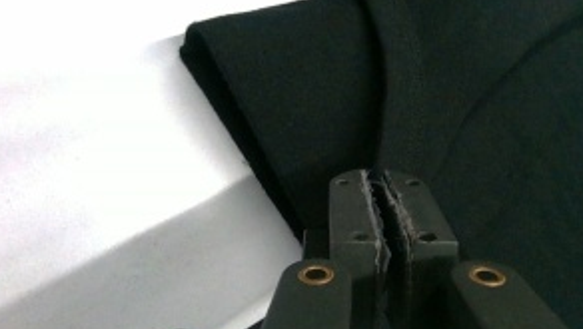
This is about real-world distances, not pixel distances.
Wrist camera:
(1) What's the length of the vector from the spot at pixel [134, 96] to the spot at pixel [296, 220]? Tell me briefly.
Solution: Looks like 5.7 centimeters.
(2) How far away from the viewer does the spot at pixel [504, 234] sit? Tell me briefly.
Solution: Its depth is about 16.8 centimeters.
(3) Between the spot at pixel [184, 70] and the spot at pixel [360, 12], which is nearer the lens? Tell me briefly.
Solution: The spot at pixel [184, 70] sits closer.
